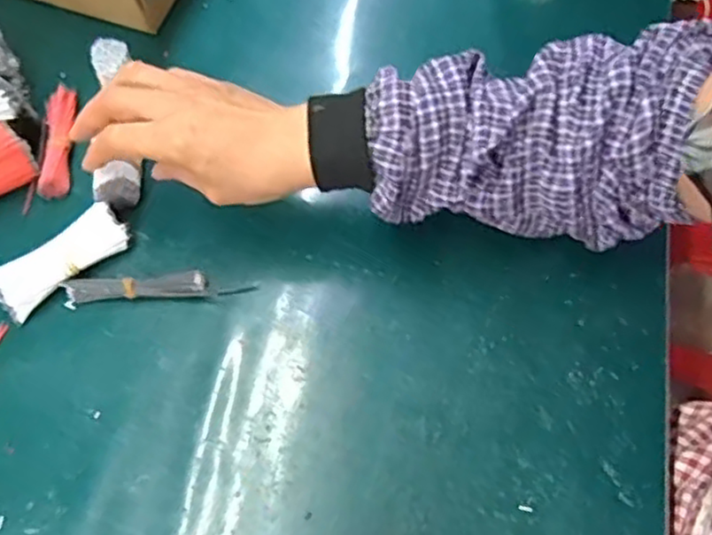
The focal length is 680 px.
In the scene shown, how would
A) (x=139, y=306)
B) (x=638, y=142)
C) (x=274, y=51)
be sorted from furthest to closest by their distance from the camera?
(x=274, y=51) > (x=139, y=306) > (x=638, y=142)

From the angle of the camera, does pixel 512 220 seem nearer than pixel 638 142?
No

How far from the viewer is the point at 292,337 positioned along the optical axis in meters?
0.435

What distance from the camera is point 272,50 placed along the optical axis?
0.538m

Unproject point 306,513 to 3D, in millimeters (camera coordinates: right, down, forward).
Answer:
(-28, 141, 390)

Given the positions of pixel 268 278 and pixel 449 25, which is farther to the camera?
pixel 449 25

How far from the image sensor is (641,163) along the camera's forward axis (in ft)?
1.167

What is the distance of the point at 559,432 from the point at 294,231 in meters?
0.216

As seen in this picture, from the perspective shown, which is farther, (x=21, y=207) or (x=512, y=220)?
(x=21, y=207)

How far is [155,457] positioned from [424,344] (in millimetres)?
177

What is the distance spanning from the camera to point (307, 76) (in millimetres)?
523

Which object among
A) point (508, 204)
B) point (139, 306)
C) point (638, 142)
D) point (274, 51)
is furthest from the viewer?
point (274, 51)

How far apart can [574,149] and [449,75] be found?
0.081 m

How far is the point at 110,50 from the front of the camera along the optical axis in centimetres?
48.3

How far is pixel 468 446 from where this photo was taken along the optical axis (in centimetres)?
40.3

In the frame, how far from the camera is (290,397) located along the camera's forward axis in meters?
0.418

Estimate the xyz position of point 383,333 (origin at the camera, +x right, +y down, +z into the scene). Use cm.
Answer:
(1.7, 4.2, 43.5)

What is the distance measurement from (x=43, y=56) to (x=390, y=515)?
1.492ft

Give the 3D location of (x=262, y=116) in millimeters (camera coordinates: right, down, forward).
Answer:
(-55, -89, 403)

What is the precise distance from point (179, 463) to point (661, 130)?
12.98 inches

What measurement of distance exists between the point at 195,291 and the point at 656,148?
0.290 m

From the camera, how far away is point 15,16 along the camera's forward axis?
578 mm

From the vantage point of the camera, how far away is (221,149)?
39.4cm
